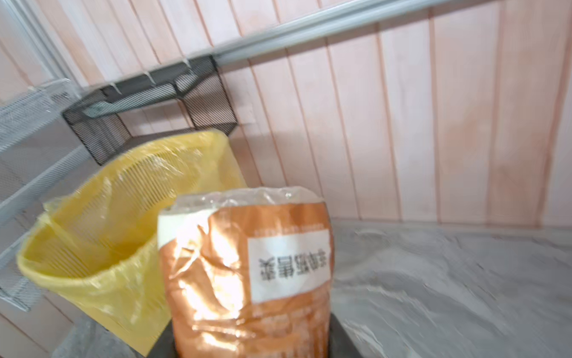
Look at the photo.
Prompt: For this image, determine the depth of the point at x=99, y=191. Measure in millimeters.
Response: 423

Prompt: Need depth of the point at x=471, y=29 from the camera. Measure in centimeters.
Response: 39.3

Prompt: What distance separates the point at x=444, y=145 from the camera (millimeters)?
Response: 496

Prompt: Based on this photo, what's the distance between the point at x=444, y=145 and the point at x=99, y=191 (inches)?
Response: 22.0

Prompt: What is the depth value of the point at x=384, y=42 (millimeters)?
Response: 431

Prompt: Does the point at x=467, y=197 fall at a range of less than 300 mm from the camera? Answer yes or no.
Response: No.

